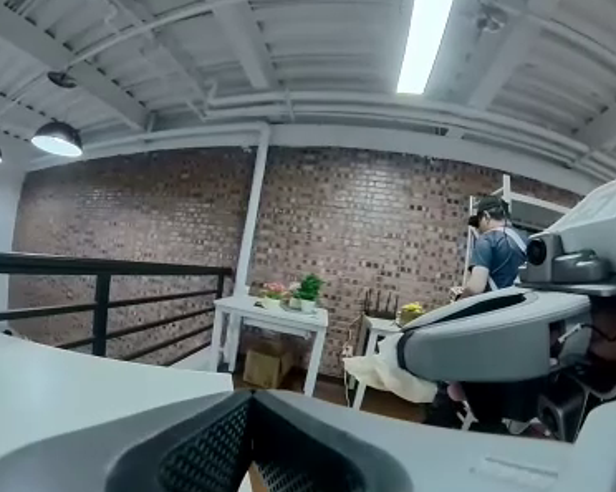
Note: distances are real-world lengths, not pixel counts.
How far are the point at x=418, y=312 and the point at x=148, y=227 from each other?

~3.13 meters

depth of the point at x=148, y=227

~2.76 meters

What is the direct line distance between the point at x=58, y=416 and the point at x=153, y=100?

~3.68 meters

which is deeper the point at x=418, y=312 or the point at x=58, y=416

The point at x=418, y=312

